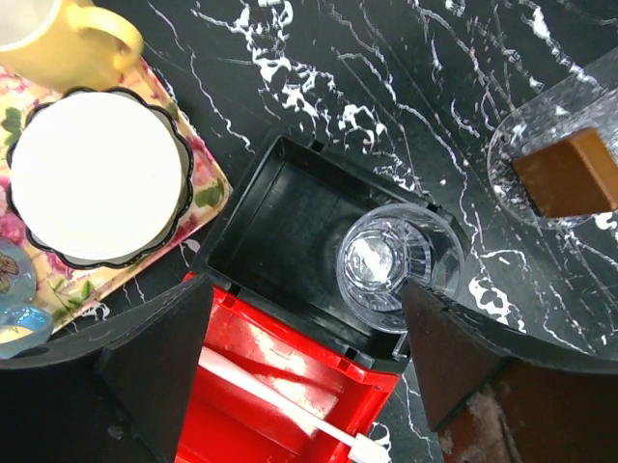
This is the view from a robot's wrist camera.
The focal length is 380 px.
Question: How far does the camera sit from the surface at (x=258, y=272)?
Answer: I'd say 328 millimetres.

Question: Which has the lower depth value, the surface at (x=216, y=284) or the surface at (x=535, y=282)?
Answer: Looks like the surface at (x=216, y=284).

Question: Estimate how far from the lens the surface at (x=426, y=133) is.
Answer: 337 millimetres or so.

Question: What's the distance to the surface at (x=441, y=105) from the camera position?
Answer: That's 337 millimetres.

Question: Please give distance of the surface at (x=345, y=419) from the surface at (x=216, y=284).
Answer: I'd say 149 millimetres.

